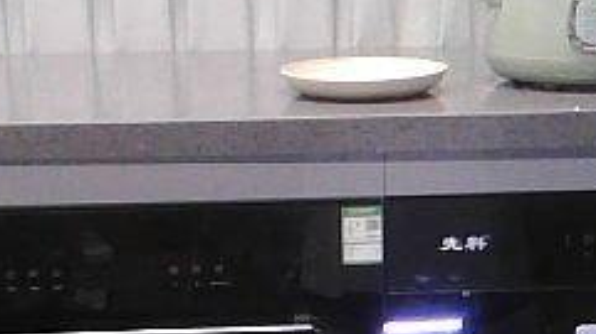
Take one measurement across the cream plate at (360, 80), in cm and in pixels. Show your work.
Physical span ≈ 17.4 cm
Edge pixels: (285, 80), (441, 80)
Span in pixels = 441 - 285 = 156 px
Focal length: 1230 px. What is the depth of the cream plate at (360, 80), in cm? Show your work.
Distance from the camera = focal length · physical span / span in pixels = 1230 · 17.4 / 156 = 137.2 cm
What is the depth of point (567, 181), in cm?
131.1
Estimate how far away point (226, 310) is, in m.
1.337
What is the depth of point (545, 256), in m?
1.334
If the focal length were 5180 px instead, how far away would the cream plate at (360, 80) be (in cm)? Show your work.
Distance from the camera = focal length · physical span / span in pixels = 5180 · 17.4 / 156 = 577.8 cm
